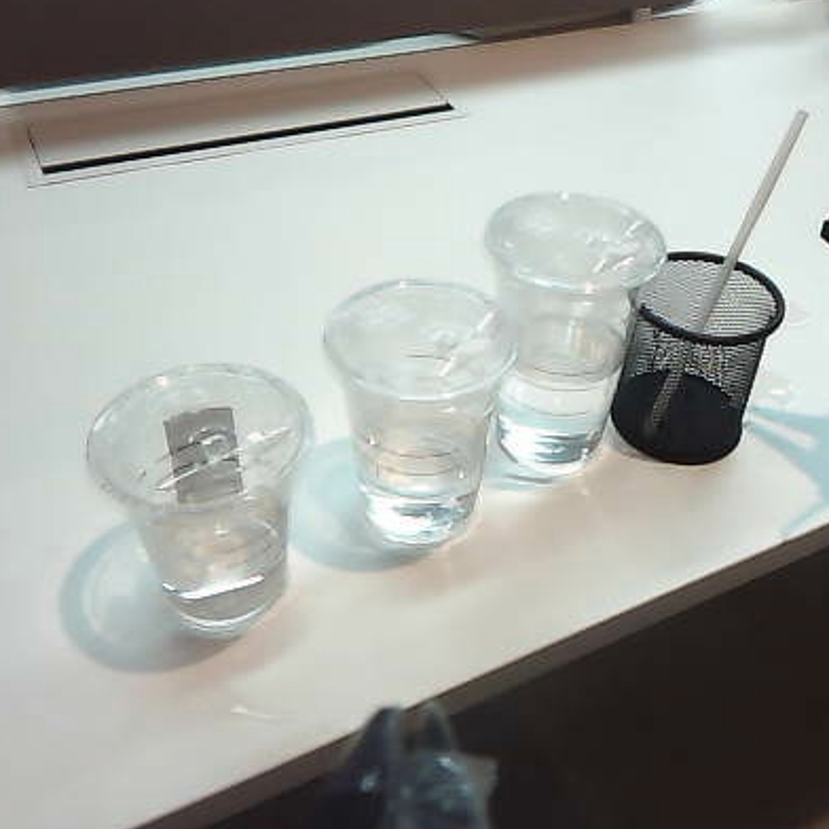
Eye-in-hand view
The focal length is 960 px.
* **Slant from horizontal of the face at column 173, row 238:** 0 degrees
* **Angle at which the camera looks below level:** 43 degrees
